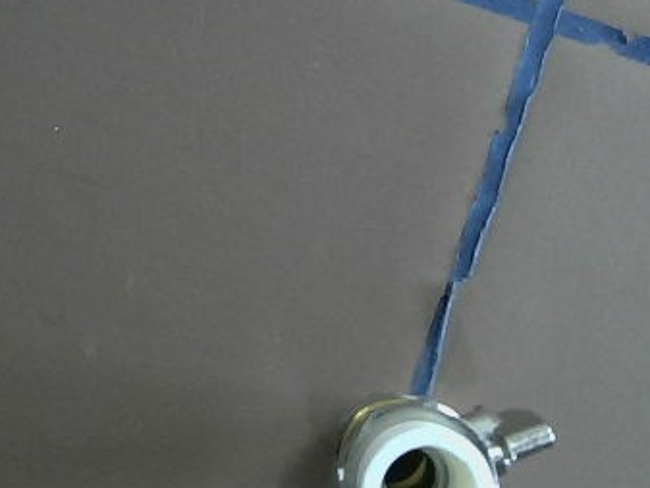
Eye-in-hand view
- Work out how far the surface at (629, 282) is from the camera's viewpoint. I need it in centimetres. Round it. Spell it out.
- thirty-two centimetres
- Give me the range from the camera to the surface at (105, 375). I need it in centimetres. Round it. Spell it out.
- thirty-two centimetres
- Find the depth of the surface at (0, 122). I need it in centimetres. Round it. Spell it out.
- thirty-two centimetres
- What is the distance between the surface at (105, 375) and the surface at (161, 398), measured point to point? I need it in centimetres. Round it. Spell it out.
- two centimetres
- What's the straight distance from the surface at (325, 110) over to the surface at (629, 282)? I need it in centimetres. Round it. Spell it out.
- thirteen centimetres
